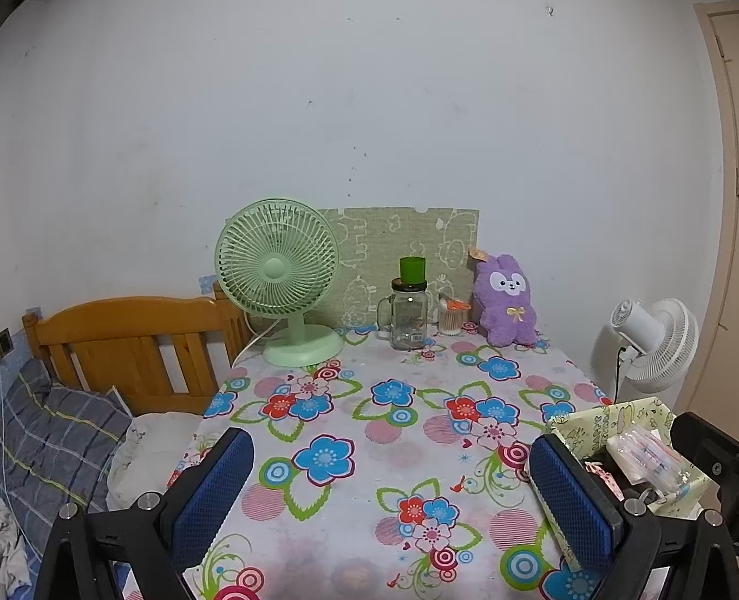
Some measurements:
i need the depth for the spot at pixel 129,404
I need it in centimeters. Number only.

81.9

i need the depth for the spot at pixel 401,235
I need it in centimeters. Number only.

75.6

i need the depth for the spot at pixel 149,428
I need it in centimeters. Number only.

57.2

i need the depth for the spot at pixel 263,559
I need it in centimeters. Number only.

25.2

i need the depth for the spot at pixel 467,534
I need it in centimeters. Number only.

27.6

